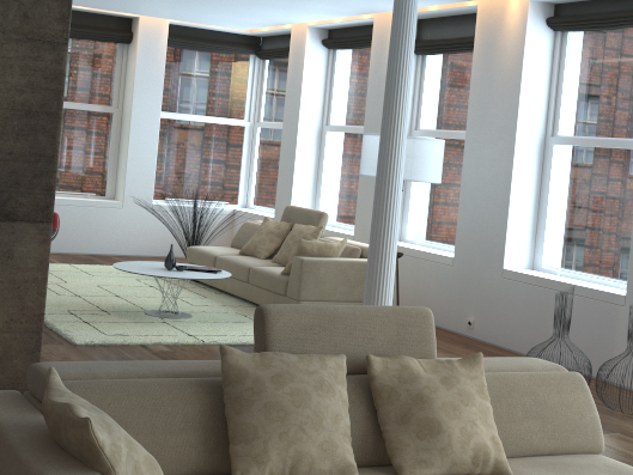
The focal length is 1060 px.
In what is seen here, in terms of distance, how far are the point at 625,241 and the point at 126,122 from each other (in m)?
6.88

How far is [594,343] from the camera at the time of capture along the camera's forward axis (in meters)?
8.34

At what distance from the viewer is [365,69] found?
1199cm

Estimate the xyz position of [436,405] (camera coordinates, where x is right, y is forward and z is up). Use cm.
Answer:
(44, 403, -62)

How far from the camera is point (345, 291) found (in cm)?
959

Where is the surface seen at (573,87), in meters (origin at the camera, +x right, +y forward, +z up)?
(2.19, 9.13, 1.28)

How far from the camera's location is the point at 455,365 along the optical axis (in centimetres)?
423

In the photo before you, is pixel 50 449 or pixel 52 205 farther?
pixel 52 205

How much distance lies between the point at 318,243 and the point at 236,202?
16.3 ft

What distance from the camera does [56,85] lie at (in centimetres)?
579

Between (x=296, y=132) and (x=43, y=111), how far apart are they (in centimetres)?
694

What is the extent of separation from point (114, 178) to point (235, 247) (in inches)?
100

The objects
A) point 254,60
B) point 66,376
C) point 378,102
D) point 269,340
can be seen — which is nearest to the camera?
point 66,376

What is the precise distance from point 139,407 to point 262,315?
613 mm

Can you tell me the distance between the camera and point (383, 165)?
662 cm

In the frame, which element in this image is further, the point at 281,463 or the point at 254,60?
the point at 254,60

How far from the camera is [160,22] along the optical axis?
43.1ft

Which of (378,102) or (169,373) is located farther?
(378,102)

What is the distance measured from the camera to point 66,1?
577 cm

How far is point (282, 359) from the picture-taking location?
384 centimetres

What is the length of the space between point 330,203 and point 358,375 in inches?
329

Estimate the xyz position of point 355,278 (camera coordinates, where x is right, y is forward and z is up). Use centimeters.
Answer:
(35, 963, -36)

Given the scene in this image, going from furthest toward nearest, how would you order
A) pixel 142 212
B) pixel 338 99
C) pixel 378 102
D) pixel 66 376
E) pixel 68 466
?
1. pixel 142 212
2. pixel 338 99
3. pixel 378 102
4. pixel 66 376
5. pixel 68 466
